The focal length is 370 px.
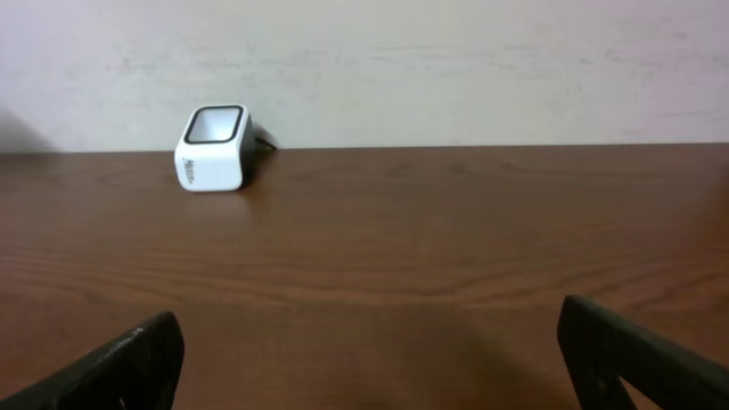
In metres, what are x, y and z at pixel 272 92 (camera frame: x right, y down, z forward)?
(-0.139, -0.174, 0.579)

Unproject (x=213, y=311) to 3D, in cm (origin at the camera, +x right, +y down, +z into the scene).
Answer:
(-12.7, 9.3, 31.7)

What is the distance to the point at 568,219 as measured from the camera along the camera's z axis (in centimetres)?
41.4

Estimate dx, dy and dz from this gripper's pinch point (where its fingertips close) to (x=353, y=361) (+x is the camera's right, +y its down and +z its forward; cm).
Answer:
(-0.5, 8.1, 17.5)

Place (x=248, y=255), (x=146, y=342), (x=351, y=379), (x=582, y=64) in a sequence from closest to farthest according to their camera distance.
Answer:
(x=146, y=342) < (x=351, y=379) < (x=248, y=255) < (x=582, y=64)

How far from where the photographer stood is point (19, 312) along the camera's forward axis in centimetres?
32.5

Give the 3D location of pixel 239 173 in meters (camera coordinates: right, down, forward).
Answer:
(-0.161, -0.040, 0.489)

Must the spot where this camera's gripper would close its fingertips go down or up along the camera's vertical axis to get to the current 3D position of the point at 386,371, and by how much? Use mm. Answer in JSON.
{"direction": "down", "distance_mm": 85}

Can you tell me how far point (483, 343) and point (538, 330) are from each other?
4.7 cm

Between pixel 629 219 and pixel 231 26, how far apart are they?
57.2 centimetres

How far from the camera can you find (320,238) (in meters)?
0.40

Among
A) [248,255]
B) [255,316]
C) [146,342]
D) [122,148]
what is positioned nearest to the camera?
[146,342]

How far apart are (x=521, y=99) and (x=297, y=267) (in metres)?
0.42

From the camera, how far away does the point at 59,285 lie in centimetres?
35.4

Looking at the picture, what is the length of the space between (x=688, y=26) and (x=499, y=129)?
26.9 cm

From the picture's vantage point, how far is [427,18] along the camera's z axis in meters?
0.51

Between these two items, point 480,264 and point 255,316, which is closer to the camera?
point 255,316

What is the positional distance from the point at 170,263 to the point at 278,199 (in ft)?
0.49

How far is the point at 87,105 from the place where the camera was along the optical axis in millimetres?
609

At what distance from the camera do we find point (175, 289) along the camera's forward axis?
0.34 m

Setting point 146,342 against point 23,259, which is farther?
point 23,259

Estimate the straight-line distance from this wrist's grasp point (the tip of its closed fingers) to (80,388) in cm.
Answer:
5.8

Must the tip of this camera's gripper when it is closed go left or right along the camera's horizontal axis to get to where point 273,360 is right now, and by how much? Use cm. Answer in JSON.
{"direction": "left", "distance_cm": 6.4}

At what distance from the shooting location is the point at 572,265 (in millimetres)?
346

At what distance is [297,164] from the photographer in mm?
568

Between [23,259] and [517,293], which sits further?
[23,259]

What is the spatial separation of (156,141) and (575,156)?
0.68 metres
